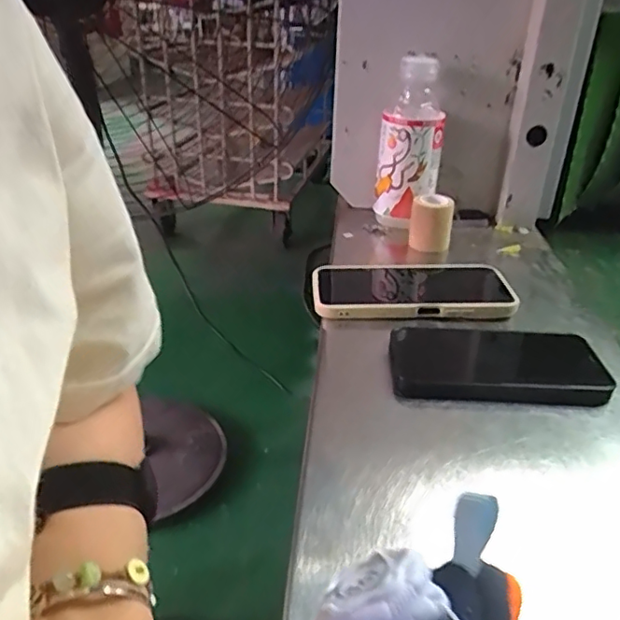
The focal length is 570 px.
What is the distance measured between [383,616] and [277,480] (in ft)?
3.949

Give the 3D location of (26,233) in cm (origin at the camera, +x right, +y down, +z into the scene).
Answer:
(-8.4, -2.3, 17.1)

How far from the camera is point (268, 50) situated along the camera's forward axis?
1.933 m

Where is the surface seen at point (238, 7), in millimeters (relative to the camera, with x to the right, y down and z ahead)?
(-229, -973, 1847)

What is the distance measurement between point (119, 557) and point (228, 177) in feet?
6.664

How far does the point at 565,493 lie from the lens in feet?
1.084

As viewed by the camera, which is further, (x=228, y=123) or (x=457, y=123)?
(x=228, y=123)

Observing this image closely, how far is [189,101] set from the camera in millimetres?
2125

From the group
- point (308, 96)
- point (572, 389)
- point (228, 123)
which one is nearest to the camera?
point (572, 389)

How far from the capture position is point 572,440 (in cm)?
35.9

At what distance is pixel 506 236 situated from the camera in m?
0.649

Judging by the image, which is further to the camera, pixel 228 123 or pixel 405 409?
pixel 228 123

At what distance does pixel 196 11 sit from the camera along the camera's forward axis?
1952mm

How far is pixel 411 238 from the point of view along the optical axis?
2.034 ft

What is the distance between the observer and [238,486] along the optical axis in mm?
1313

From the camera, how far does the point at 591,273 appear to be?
64.7 centimetres

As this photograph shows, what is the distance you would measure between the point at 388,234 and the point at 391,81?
16.1cm

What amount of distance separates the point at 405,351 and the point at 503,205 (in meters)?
0.276

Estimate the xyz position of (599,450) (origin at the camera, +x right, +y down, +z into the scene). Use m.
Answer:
(0.178, 0.086, 0.352)

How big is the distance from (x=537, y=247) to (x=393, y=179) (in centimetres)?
17.4

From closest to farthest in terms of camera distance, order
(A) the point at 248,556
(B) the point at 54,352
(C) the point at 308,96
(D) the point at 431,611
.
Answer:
(D) the point at 431,611
(B) the point at 54,352
(A) the point at 248,556
(C) the point at 308,96

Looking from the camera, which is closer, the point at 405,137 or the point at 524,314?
the point at 524,314

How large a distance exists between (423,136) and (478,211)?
0.463 ft
